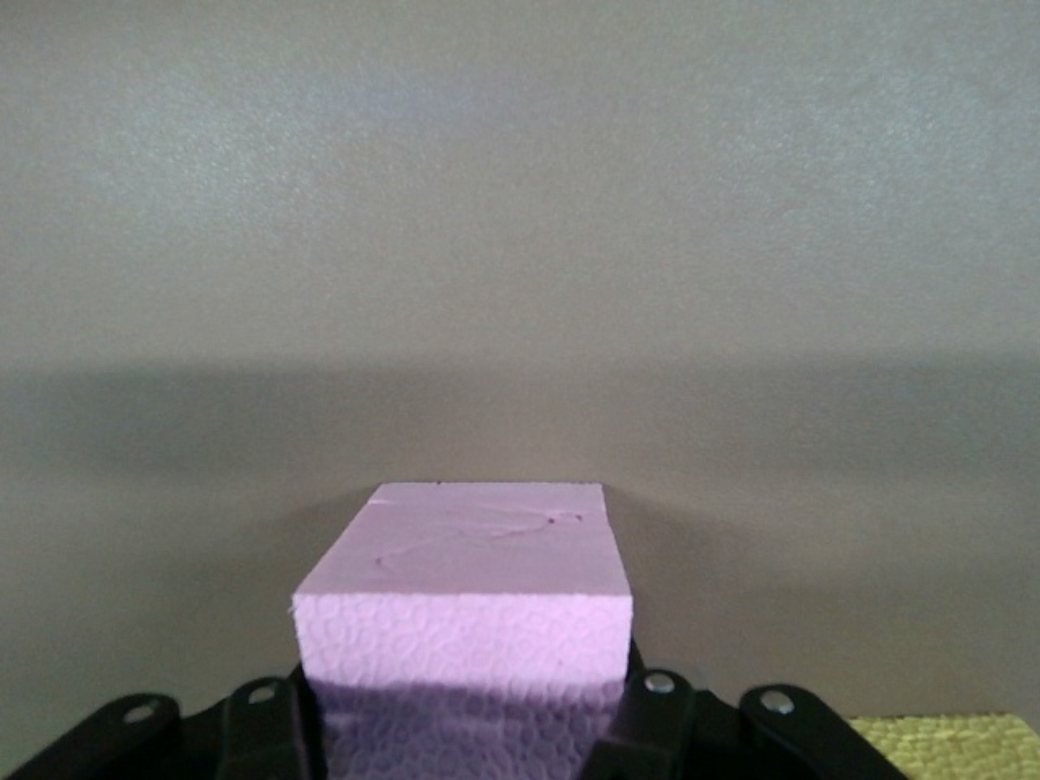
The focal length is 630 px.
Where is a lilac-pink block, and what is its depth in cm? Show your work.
Location: (463, 618)
Edge pixels: (298, 631), (629, 631)
Span in pixels = 629 - 298 = 331 px
Actual span ≈ 6.0 cm
Distance from the camera = focal length × actual span / span in pixels = 630 × 6.0 / 331 = 11.4 cm
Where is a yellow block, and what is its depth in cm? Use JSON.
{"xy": [948, 746], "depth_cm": 16.7}
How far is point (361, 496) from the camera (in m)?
0.174
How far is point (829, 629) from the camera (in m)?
0.174
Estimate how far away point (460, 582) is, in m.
0.116
